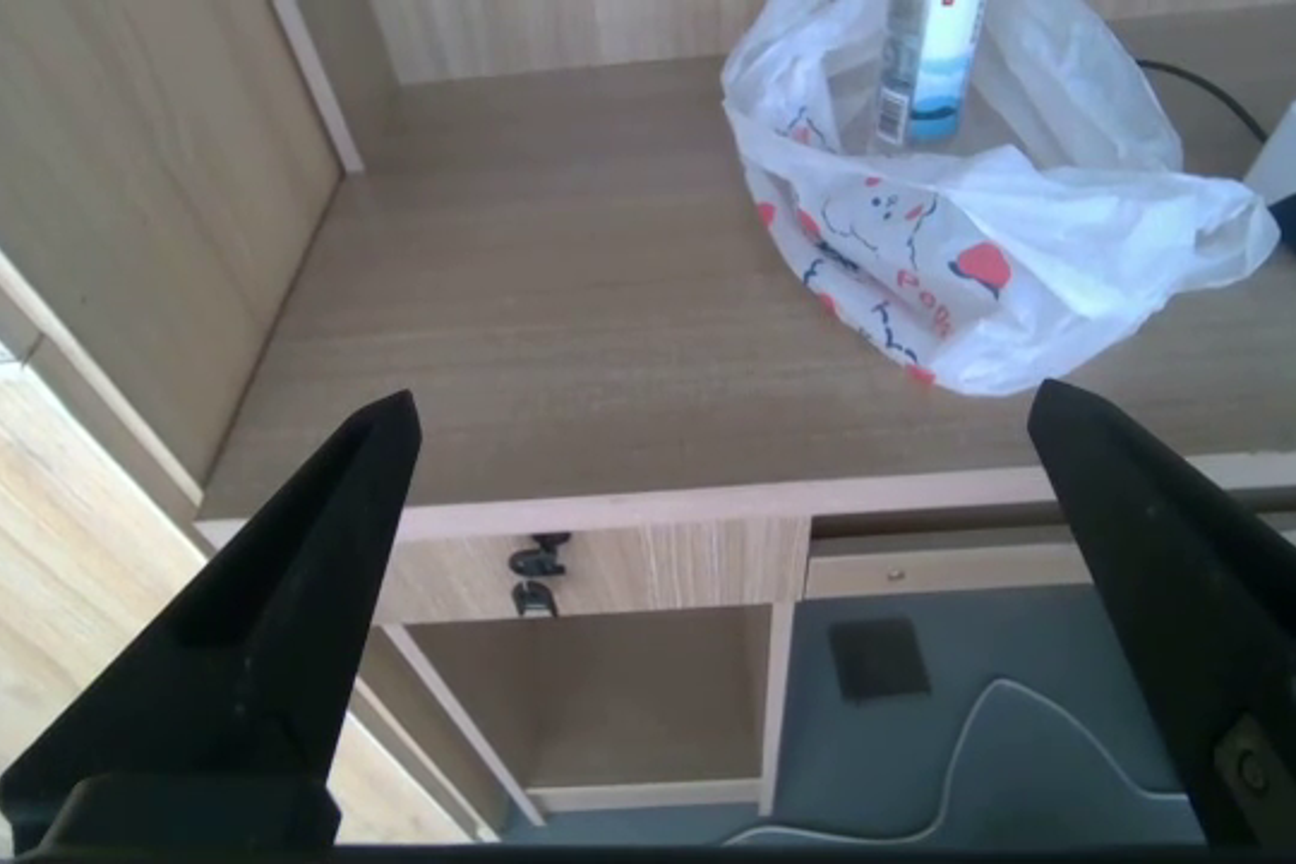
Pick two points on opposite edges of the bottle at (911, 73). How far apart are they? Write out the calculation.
True size: about 5.2 cm
Edge pixels: (880, 70), (968, 81)
Size in pixels = sqrt((968 - 880)^2 + (81 - 70)^2) = 89 px
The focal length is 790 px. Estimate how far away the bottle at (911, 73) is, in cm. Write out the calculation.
Depth = focal length * true size / size in pixels = 790 * 5.2 / 89 = 46.2 cm
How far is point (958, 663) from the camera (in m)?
1.053
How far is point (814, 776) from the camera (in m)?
0.979
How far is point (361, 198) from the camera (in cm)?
57.0
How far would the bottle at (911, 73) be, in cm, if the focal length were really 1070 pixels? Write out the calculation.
Depth = focal length * true size / size in pixels = 1070 * 5.2 / 89 = 62.5 cm
